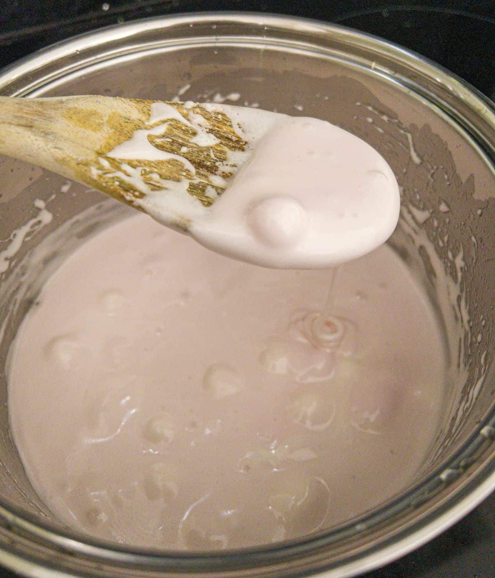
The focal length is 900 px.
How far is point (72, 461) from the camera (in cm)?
31.1
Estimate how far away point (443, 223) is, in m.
0.345
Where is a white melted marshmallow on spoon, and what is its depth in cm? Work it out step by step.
Location: (301, 197)
Edges: (192, 221), (395, 181)
Apparent size = sqrt((395 - 192)**2 + (221 - 181)**2) = 207 px
Actual size ~ 6.3 cm
Depth = focal length * actual size / apparent size = 900 * 6.3 / 207 = 27.4 cm
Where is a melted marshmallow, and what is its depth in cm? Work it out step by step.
Location: (219, 392)
Edges: (8, 392), (441, 392)
Apparent size = 441 - 8 = 433 px
Actual size ~ 15.7 cm
Depth = focal length * actual size / apparent size = 900 * 15.7 / 433 = 32.6 cm
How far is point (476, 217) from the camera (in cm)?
32.0
